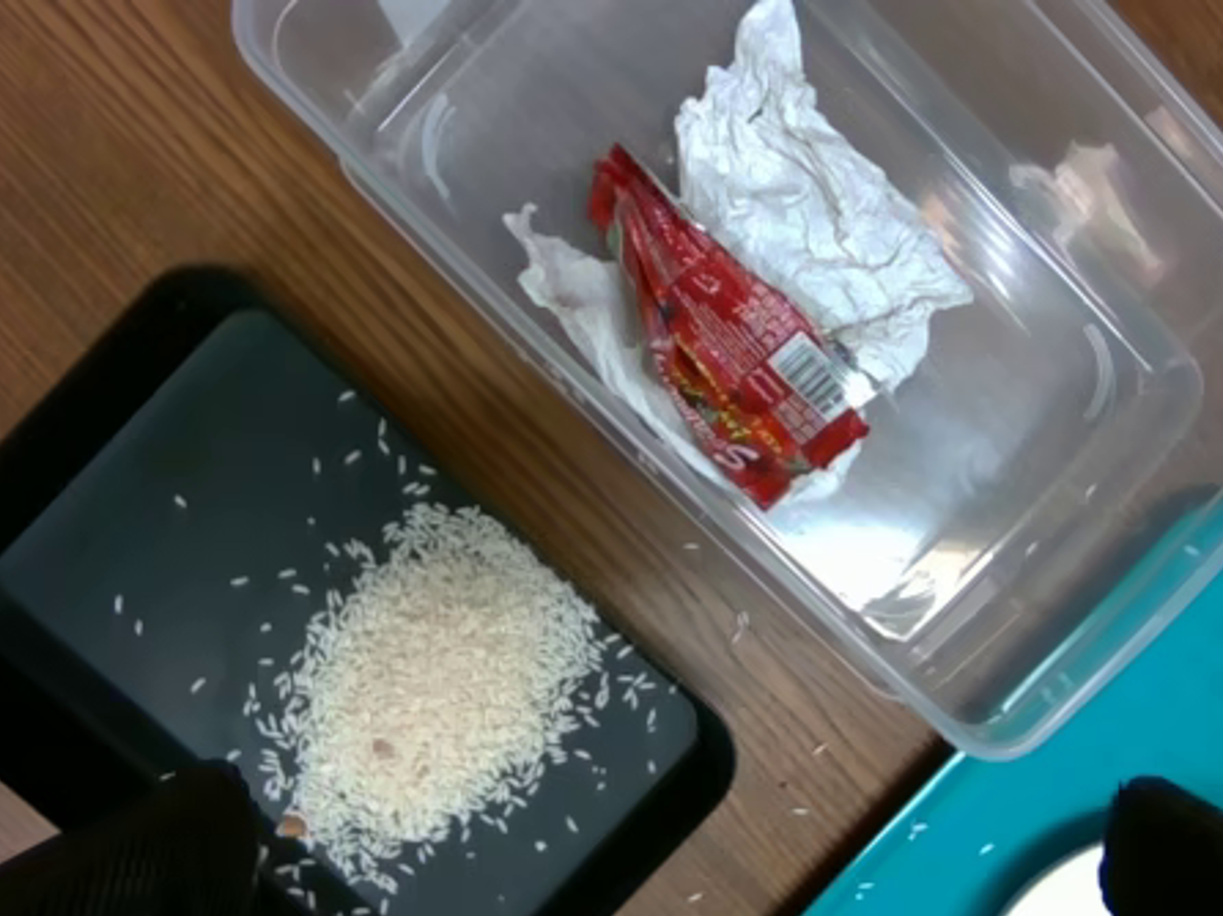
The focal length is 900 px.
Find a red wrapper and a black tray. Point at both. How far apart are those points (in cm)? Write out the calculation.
Red wrapper: at (749, 368), depth ≈ 31.6 cm
Black tray: at (146, 495), depth ≈ 34.0 cm
Offset in the image plane ≈ 23.4 cm
Depth offset = 34.0 - 31.6 = 2.4 cm
Distance = sqrt(offset in the image plane^2 + depth offset^2) = sqrt(23.4^2 + 2.4^2) = 23.5 cm
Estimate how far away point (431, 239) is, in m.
0.299
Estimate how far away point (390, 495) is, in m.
0.346
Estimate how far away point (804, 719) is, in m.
0.366
